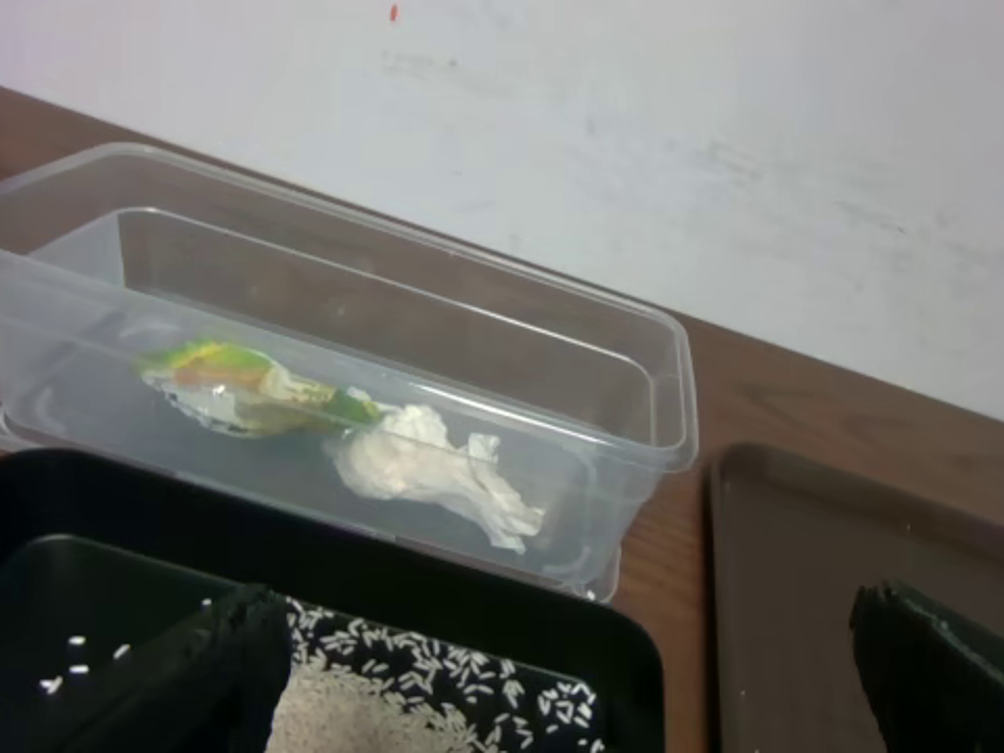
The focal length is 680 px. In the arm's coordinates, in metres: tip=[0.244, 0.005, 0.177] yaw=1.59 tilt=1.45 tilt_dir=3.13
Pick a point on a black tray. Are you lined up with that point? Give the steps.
Black tray: pixel (67, 534)
Where the gripper would land if lowered vertically: below the image
Error right in the image ≈ -0.153 m
Error up in the image ≈ 0.130 m
Image right, in the arm's axes = (cos(yaw), sin(yaw)) = (cos(1.59), sin(1.59)) = (-0.019, 1.000)
Image up, in the arm's axes = (-sin(yaw), cos(yaw)) = (-1.000, -0.019)
Move = error right · image right + error up · image up = -0.153 · (-0.019, 1.000) + 0.130 · (-1.000, -0.019) = (-0.127, -0.155) m
Target = tip + move = (0.244, 0.005) + (-0.127, -0.155) = (0.117, -0.150) m
Distance to move = √((-0.127)² + (-0.155)²) = 0.200 m
Lined up (within 0.02 m)? 0.200 ≥ 0.02, so no
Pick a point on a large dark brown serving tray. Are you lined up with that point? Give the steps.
Large dark brown serving tray: pixel (820, 534)
Where the gripper would land if lowered vertically: below the image
Error right in the image ≈ 0.224 m
Error up in the image ≈ 0.241 m
Image right, in the arm's axes = (cos(yaw), sin(yaw)) = (cos(1.59), sin(1.59)) = (-0.019, 1.000)
Image up, in the arm's axes = (-sin(yaw), cos(yaw)) = (-1.000, -0.019)
Move = error right · image right + error up · image up = 0.224 · (-0.019, 1.000) + 0.241 · (-1.000, -0.019) = (-0.245, 0.219) m
Target = tip + move = (0.244, 0.005) + (-0.245, 0.219) = (-0.001, 0.224) m
Distance to move = √((-0.245)² + 0.219²) = 0.329 m
Lined up (within 0.02 m)? 0.329 ≥ 0.02, so no
